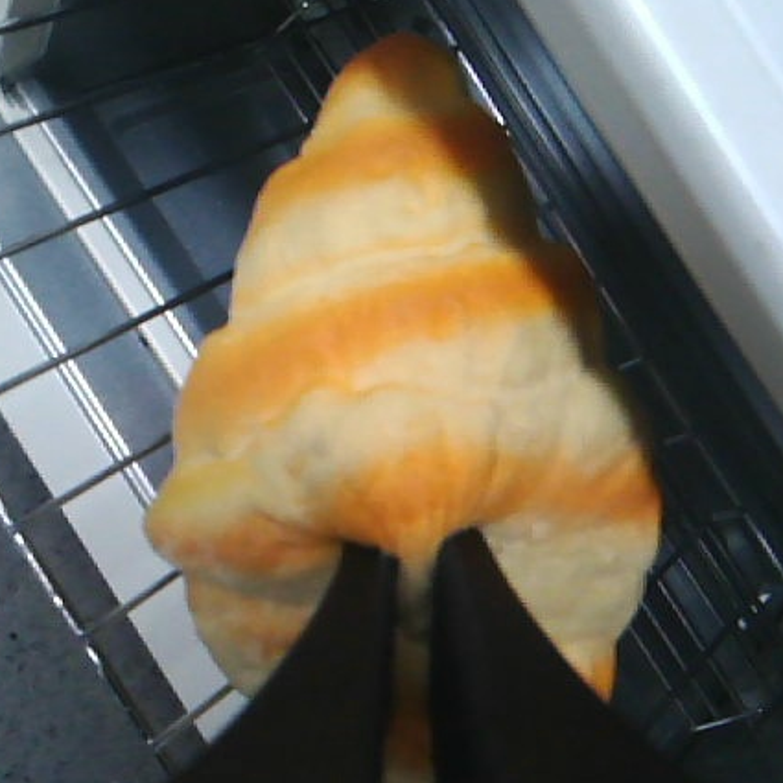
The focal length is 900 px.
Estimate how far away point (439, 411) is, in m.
0.11
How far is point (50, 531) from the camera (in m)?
0.23
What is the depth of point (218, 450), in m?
0.12
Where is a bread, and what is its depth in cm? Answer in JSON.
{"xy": [404, 385], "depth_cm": 11.5}
